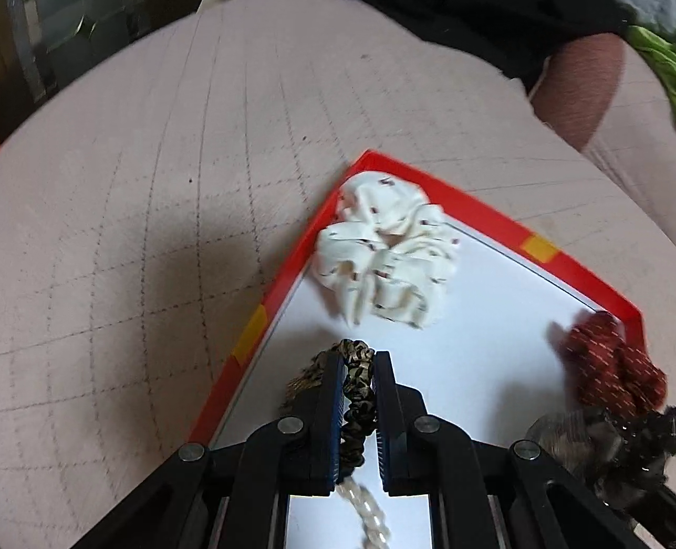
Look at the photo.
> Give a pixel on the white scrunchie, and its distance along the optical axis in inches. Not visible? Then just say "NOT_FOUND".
[388, 263], 5 in
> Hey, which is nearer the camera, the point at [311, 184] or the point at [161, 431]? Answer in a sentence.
The point at [161, 431] is closer.
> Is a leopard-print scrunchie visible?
yep
